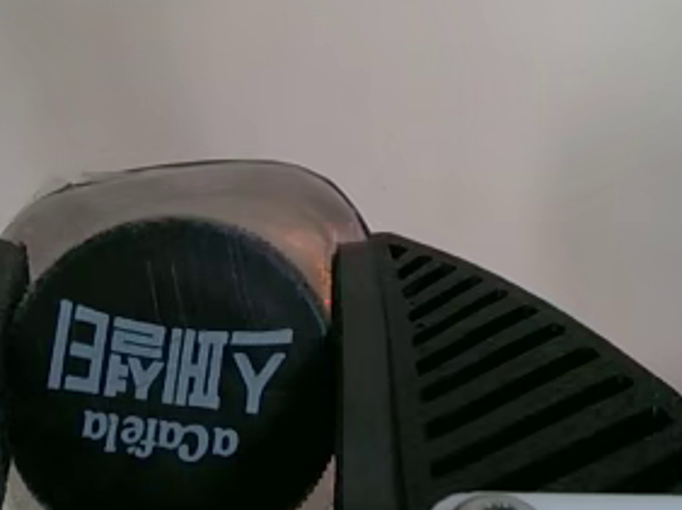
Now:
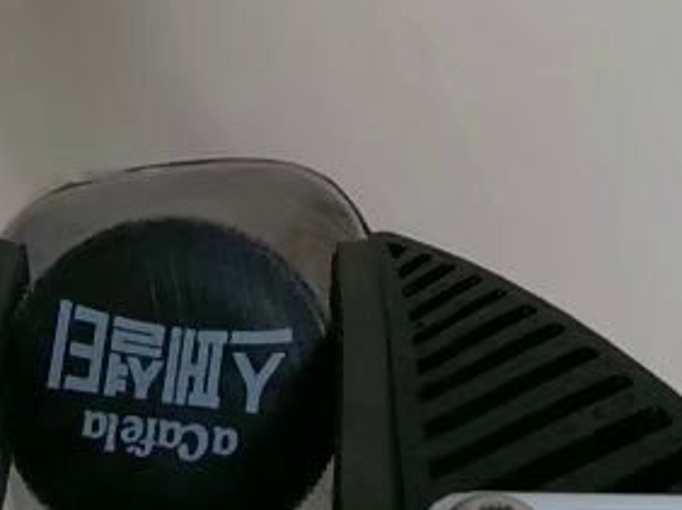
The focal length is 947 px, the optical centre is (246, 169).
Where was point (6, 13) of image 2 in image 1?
out of view
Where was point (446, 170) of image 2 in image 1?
out of view
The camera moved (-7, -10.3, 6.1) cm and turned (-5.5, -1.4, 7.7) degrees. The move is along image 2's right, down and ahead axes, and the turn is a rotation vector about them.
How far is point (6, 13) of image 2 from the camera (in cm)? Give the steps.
Match in image 1: out of view, so can't triangulate
Depth ≈ 28.3 cm
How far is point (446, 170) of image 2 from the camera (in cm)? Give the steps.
Match in image 1: out of view, so can't triangulate
Depth ≈ 26.1 cm
